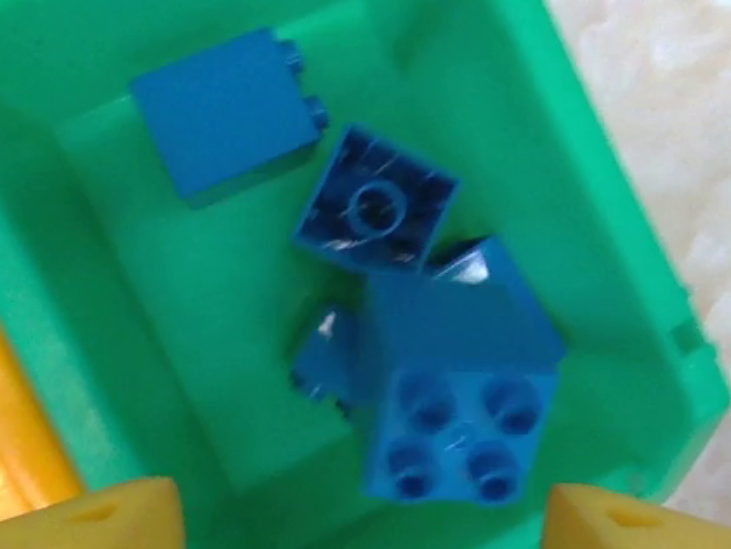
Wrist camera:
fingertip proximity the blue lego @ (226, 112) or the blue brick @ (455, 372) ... The blue brick
